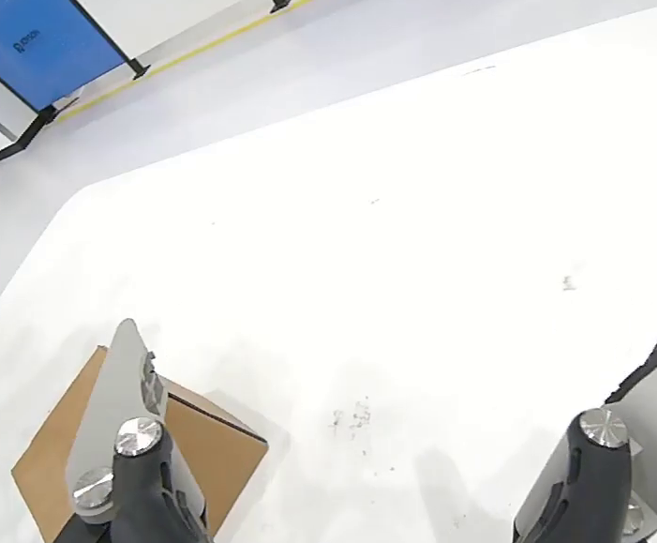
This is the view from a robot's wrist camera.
pixel (x=269, y=199) depth value - 42 cm
pixel (x=132, y=93) depth value - 344 cm
pixel (x=317, y=92) depth value - 202 cm
pixel (x=371, y=477) depth value - 22 cm
pixel (x=400, y=68) depth value - 181 cm
